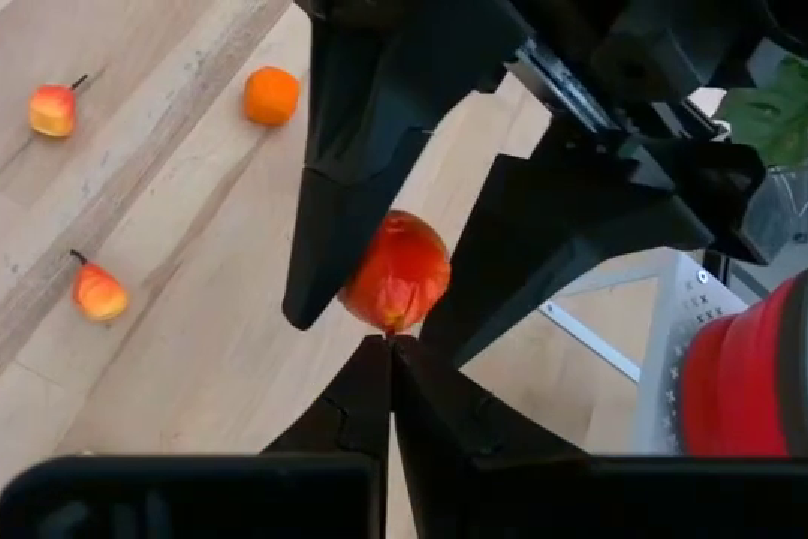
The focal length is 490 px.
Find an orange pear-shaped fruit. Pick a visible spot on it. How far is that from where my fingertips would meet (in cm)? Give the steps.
Where the fingertips would meet: pixel (386, 354), depth ≈ 10.9 cm
Orange pear-shaped fruit: pixel (102, 300), depth ≈ 28.0 cm
Ahead = object depth − fingertip depth = 28.0 − 10.9 = 17.1 cm
Right of the fingertips ≈ -14.8 cm
Down from the fingertips ≈ -0.2 cm
Distance = √(ahead² + right² + down²) = √(17.1² + (-14.8)² + (-0.2)²) = 22.6 cm
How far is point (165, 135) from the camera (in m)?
0.341
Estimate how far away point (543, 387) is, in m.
0.429
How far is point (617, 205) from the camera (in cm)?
11.9
